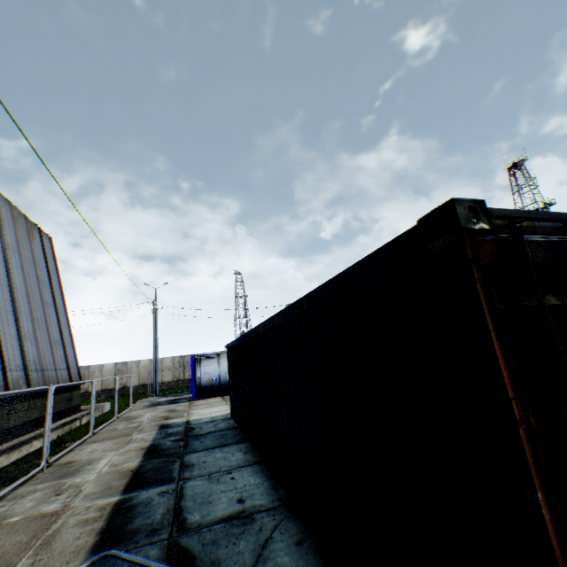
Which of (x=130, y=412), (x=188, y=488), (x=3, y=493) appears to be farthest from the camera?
(x=130, y=412)

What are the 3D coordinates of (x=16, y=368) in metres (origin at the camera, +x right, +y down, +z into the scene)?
(-10.46, 3.31, 11.10)

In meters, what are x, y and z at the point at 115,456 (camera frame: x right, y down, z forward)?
(-4.83, 4.98, 8.15)

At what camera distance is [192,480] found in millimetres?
5801

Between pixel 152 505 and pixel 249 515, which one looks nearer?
pixel 249 515

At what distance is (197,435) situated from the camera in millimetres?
9484

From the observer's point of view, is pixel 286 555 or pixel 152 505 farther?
pixel 152 505

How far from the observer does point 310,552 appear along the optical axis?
332 centimetres

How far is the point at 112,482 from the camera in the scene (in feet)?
20.4

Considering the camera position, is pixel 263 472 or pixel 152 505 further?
pixel 263 472

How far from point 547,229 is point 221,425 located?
36.2ft

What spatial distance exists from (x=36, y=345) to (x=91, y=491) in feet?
34.1

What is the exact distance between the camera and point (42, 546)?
410 centimetres

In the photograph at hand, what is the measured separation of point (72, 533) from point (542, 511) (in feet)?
19.9

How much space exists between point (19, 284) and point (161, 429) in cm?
950

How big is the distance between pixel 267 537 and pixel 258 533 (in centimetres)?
17

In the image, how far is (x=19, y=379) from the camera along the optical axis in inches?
438

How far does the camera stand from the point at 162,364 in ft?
110

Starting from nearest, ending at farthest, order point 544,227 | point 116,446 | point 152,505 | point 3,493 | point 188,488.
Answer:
point 544,227 → point 152,505 → point 188,488 → point 3,493 → point 116,446

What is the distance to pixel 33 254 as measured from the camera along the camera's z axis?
15281 millimetres

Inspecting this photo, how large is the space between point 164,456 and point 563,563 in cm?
850

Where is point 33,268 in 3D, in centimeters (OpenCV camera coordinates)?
(-1309, -76, 1483)

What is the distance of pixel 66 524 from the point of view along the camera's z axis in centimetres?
466
